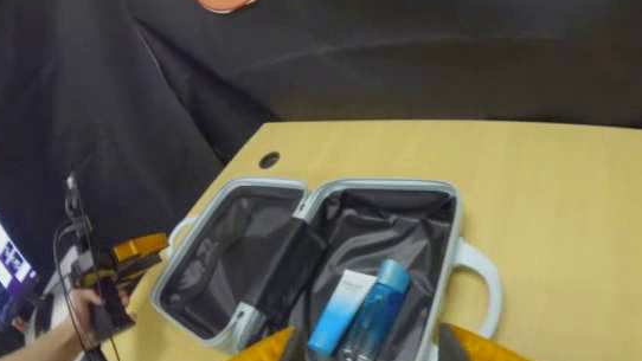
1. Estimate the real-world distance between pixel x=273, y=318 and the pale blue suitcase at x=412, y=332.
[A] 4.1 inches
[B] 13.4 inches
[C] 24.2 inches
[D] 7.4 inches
D
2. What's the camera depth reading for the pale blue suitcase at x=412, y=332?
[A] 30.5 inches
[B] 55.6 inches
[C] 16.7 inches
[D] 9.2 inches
C
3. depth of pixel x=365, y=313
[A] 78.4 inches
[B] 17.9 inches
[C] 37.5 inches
B
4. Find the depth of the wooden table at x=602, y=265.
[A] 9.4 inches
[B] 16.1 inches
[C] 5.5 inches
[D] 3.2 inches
B
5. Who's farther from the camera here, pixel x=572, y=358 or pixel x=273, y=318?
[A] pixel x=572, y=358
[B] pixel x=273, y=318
B
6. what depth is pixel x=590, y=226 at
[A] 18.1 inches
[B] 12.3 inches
A
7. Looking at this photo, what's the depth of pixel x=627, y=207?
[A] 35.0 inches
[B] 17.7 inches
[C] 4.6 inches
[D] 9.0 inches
B
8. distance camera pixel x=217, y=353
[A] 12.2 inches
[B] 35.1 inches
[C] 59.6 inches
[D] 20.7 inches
D
